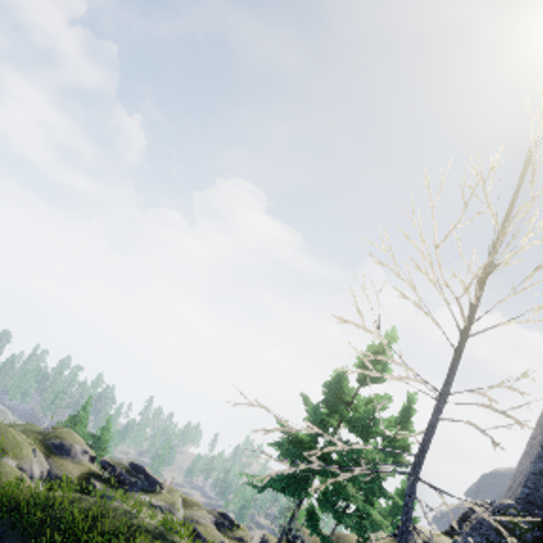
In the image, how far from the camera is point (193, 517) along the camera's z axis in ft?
88.0

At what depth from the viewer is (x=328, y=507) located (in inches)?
985

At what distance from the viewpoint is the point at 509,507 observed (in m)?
27.4

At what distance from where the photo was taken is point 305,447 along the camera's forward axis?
26.0m

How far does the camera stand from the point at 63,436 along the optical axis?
1014 inches

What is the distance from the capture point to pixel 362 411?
26.6 m

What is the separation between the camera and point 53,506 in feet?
44.7
